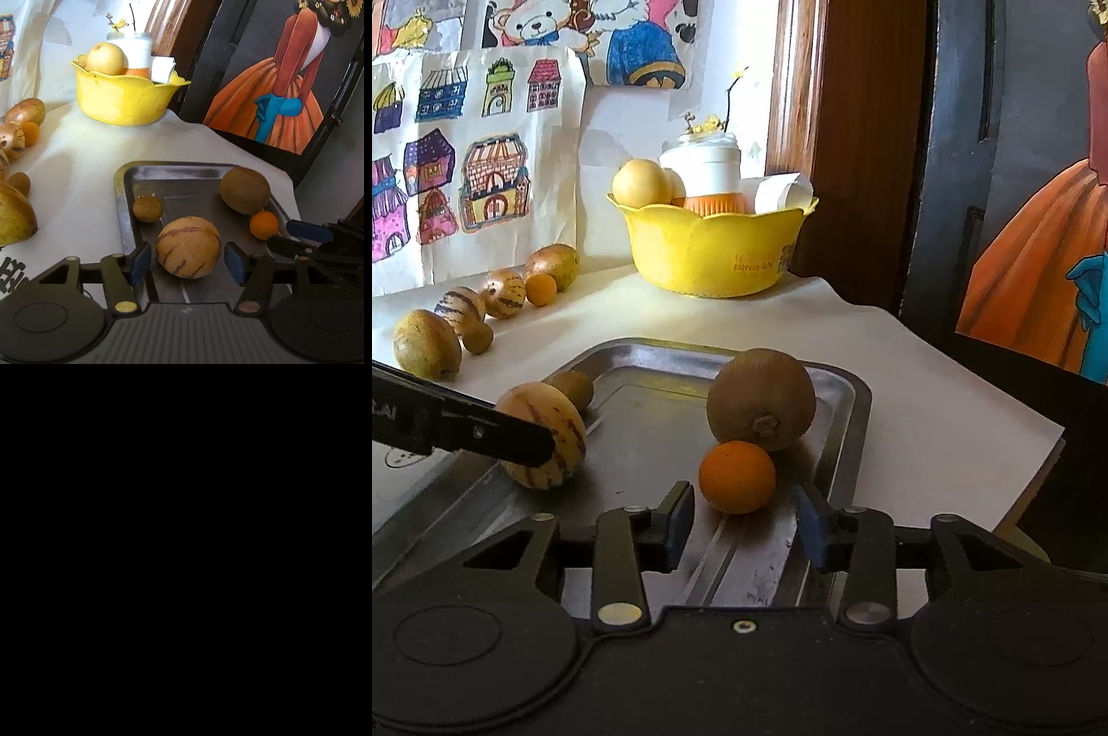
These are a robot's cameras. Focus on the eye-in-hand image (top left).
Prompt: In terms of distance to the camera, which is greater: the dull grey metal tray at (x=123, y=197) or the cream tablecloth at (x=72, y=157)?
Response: the cream tablecloth

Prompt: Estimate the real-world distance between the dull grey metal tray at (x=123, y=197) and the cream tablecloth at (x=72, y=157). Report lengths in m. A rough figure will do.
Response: ~0.10 m

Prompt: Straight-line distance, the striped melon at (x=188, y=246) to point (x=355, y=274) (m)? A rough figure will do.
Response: ~0.13 m

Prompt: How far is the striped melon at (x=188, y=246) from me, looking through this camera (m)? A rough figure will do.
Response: ~0.14 m

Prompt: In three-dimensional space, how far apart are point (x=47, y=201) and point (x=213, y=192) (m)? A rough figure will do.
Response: ~0.20 m

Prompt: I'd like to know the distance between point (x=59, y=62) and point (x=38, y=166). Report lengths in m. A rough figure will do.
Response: ~0.21 m

